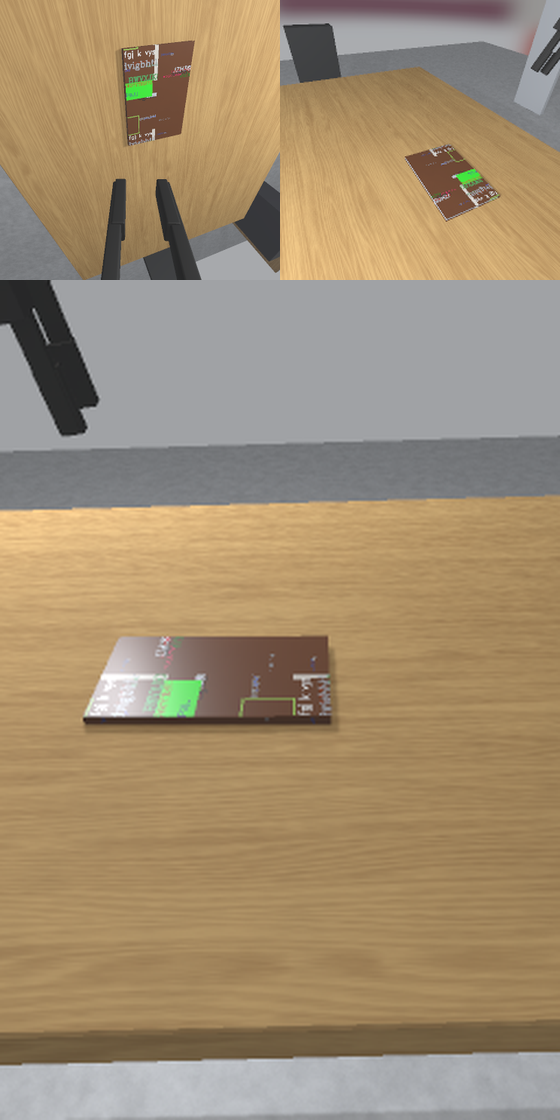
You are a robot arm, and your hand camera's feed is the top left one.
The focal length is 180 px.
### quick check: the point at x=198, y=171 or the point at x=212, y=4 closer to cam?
the point at x=212, y=4

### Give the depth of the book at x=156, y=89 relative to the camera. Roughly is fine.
0.41 metres

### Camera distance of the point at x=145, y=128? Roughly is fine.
0.45 metres

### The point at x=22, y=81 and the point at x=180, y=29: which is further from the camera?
the point at x=180, y=29

